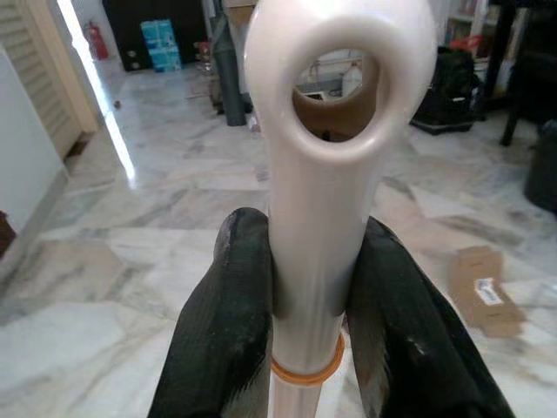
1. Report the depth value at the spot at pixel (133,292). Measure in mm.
I'd estimate 1127 mm.
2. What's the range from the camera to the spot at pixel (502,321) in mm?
Somewhere near 937 mm.
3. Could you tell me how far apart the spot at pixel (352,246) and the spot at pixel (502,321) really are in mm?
About 1068 mm, straight-line.
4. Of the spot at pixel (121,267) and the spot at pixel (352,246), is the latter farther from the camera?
No
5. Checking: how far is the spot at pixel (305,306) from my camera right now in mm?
That's 83 mm.
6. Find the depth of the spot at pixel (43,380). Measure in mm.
Depth: 902 mm.
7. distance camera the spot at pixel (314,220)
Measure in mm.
Roughly 67 mm from the viewpoint.
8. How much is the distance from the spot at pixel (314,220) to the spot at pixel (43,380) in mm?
roughly 1129 mm
